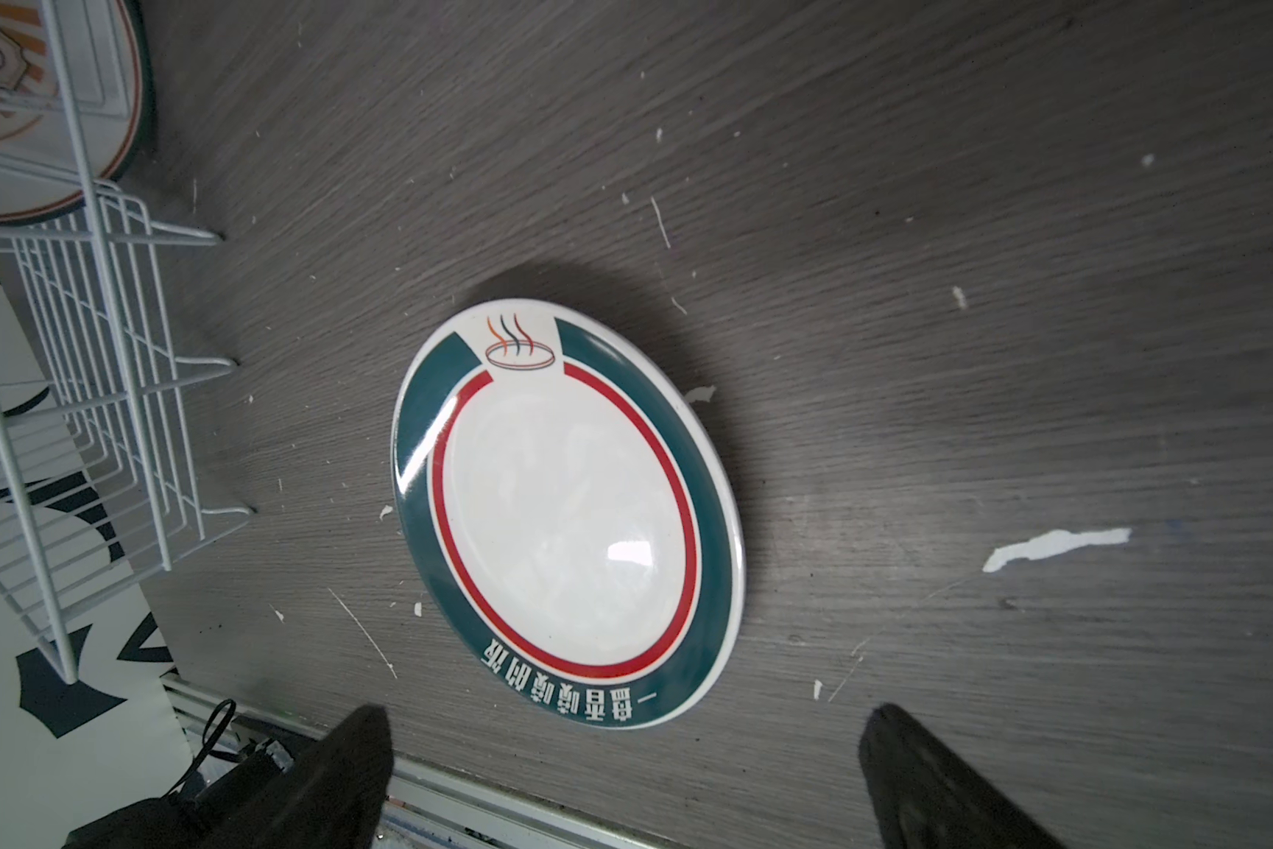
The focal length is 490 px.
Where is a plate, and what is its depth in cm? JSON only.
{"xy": [566, 504], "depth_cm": 21.7}
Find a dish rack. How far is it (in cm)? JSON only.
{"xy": [80, 510], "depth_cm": 53.5}
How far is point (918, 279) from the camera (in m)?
0.138
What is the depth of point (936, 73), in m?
0.124
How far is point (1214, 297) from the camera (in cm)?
11.2
